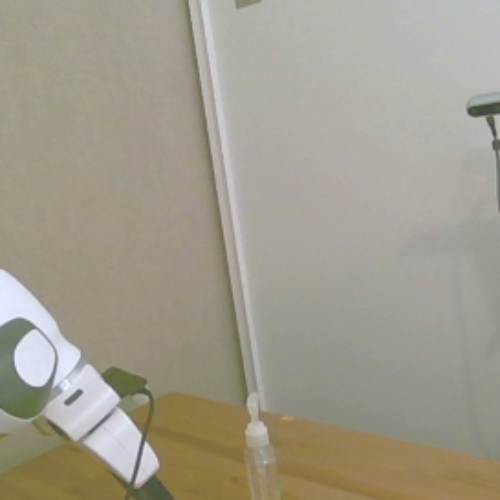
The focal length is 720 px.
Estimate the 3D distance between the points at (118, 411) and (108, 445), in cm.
3.7
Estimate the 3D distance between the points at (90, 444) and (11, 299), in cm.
16.3
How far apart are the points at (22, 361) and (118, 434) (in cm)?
12.6
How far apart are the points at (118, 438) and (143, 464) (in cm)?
3.9
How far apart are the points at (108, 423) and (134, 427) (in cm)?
2.6
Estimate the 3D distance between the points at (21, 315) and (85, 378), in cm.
9.5
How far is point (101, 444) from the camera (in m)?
0.715
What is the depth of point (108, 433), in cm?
72.0
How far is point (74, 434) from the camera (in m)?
0.707
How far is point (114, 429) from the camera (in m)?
0.723
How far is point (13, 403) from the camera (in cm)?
63.7
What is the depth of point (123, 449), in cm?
72.3
